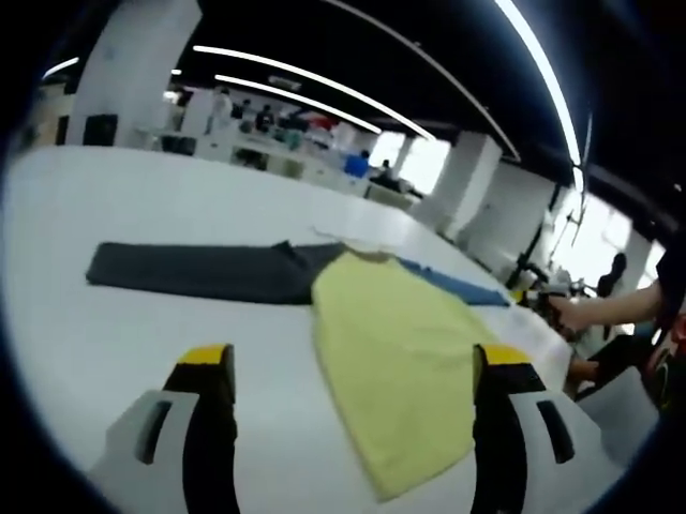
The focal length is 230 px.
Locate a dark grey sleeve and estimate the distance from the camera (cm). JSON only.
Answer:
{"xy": [198, 271], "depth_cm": 23.5}

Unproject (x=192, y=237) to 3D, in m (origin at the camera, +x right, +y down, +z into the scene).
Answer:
(-0.248, -0.022, 0.290)

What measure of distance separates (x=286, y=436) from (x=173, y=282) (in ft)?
0.657

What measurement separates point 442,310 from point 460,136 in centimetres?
477.5

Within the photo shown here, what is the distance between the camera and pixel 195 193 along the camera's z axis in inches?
17.29

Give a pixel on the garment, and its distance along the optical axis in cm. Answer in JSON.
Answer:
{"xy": [402, 364], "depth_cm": 23.0}

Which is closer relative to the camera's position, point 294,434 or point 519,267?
point 294,434

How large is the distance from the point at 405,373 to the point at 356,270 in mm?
209

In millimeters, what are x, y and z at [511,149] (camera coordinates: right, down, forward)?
(3220, -2058, 3407)

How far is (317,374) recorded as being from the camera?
0.188 meters

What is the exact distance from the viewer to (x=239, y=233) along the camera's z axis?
0.363m

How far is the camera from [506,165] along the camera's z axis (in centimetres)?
401.6

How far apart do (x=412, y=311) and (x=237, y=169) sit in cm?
84.0

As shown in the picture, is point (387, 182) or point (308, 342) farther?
point (387, 182)

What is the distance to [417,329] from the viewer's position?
0.303m

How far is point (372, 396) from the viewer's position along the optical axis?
0.178 metres

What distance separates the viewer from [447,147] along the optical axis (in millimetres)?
4681

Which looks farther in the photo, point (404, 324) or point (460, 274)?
point (460, 274)

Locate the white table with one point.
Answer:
(64, 321)

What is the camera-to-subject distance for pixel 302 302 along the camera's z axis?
275 mm
